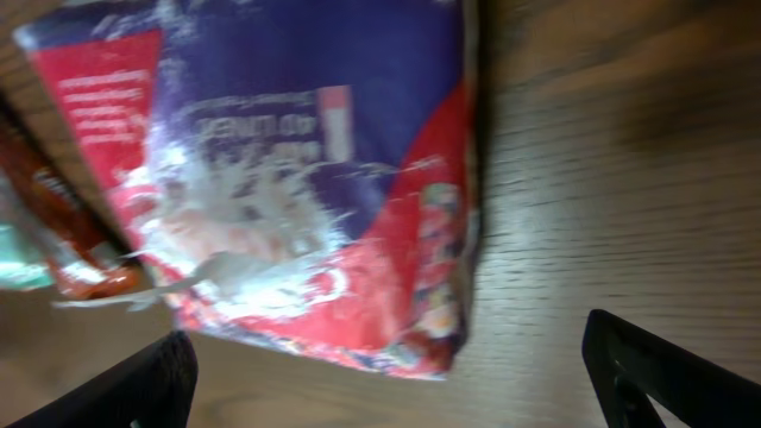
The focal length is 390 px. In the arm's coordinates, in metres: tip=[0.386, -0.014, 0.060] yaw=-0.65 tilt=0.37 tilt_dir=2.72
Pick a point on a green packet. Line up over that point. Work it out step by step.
Green packet: at (25, 275)
Where the gripper would land: (405, 292)
Error right in the image ≈ -0.265 m
Error up in the image ≈ -0.084 m (measured parallel to the ground, though from here the point appears above the landing spot)
Image right, in the arm's axes = (cos(yaw), sin(yaw)) = (cos(-0.65), sin(-0.65)) = (0.796, -0.605)
Image up, in the arm's axes = (-sin(yaw), cos(yaw)) = (0.605, 0.796)
Move = error right × image right + error up × image up = -0.265 × (0.796, -0.605) + (-0.084) × (0.605, 0.796) = (-0.262, 0.093) m
Goal = tip + move = (0.386, -0.014) + (-0.262, 0.093) = (0.124, 0.079) m
Distance to move = √((-0.262)² + 0.093²) = 0.278 m
Lined up already (within 0.02 m)? 0.278 ≥ 0.02, so no
